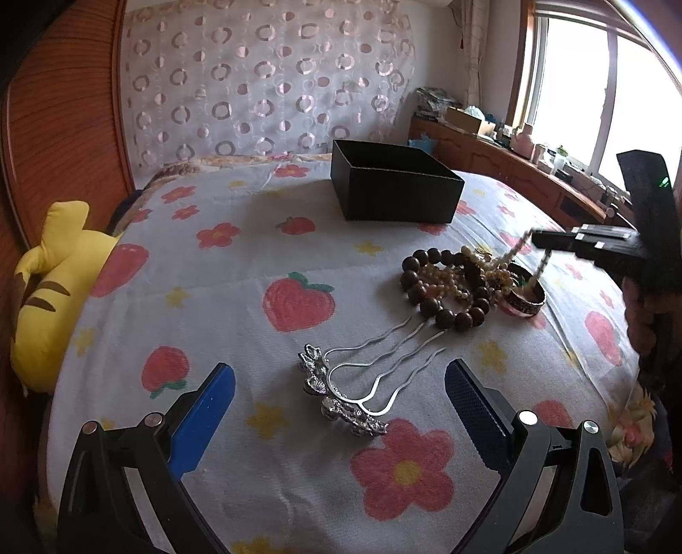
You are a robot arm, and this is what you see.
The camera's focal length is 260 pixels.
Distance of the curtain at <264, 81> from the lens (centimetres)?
142.0 cm, roughly.
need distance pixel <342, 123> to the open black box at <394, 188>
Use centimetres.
approx 203.5 cm
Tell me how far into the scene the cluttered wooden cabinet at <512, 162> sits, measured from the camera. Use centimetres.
About 117.8 cm from the camera.
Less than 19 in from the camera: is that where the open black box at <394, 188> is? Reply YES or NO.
YES.
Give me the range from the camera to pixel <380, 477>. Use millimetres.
101 mm.
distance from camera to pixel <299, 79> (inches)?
Around 58.5 in.
